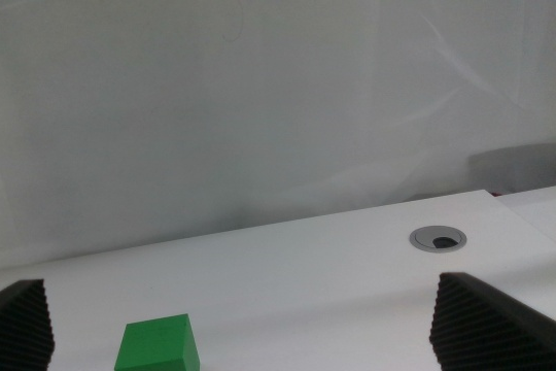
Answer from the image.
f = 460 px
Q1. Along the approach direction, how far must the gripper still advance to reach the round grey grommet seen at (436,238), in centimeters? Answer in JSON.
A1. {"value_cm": 35.7}

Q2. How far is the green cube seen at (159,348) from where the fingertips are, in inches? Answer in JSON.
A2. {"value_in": 9.1}

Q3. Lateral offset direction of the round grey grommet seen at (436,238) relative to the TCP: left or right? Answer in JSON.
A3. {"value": "right"}

